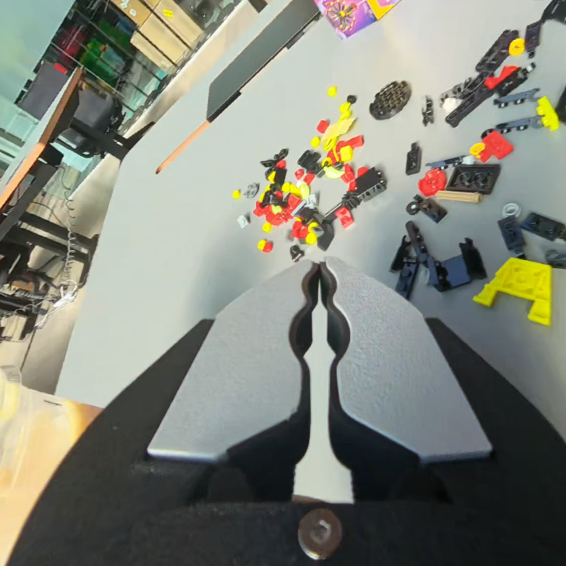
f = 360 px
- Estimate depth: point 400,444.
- About 6.2 cm from the camera.
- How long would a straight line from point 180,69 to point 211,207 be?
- approx 425.5 cm
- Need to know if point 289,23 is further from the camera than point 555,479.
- Yep.
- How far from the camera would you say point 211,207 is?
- Around 39.1 cm.
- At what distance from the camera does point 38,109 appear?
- I'd say 326.7 cm.
